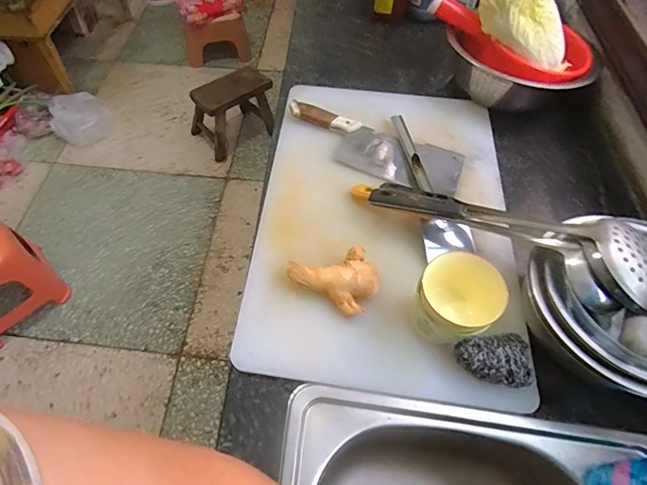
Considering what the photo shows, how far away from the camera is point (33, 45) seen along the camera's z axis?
1.533 m

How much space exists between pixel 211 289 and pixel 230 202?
14.99 inches

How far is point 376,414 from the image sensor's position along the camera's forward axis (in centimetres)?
46.3

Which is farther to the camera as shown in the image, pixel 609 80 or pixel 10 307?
pixel 10 307

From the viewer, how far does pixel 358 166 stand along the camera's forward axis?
2.110 feet

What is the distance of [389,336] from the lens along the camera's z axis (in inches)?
19.73

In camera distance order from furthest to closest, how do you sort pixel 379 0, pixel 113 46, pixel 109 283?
pixel 113 46 → pixel 109 283 → pixel 379 0

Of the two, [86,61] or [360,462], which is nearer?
[360,462]

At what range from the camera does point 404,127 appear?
69.0 cm

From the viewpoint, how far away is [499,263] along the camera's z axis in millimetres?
583

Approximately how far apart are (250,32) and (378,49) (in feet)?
5.186

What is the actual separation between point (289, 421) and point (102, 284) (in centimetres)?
117.4

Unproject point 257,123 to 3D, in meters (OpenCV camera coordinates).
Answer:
(-0.320, -0.569, 1.874)

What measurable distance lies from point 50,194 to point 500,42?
1.635 m

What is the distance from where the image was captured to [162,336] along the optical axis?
1.259 metres

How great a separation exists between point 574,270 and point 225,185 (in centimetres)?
137.5

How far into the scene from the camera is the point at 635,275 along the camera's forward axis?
0.431m

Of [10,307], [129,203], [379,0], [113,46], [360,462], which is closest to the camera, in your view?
[360,462]

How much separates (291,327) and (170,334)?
0.916m

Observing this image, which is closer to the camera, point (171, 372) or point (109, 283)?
point (171, 372)

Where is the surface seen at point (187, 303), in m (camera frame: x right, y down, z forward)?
(-0.470, 0.209, 1.329)

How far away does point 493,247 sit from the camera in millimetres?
585

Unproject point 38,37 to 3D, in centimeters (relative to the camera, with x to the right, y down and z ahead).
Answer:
(-115.7, -83.1, 151.3)
